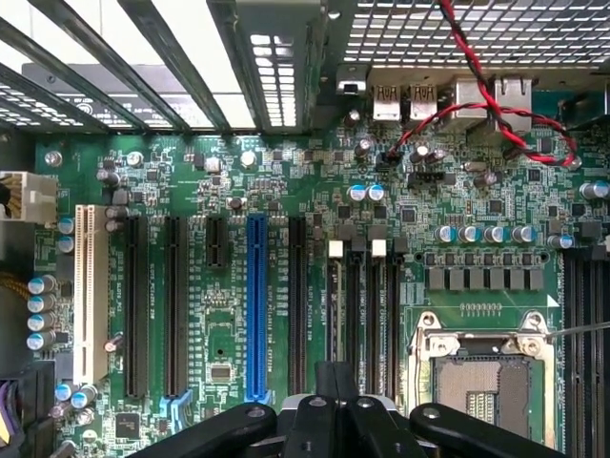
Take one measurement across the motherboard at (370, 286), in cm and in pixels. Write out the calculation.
True span: about 26.9 cm
Endpoints: (40, 292), (564, 283)
Span in pixels = sqrt((564 - 40)^2 + (292 - 283)^2) = 524 px
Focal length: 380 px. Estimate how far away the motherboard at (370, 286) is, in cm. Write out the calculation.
Depth = focal length * true span / span in pixels = 380 * 26.9 / 524 = 19.5 cm
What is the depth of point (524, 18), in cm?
12.6
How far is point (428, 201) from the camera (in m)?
0.196
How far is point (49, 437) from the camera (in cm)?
18.6
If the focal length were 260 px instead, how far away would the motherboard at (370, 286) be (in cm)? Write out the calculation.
Depth = focal length * true span / span in pixels = 260 * 26.9 / 524 = 13.3 cm
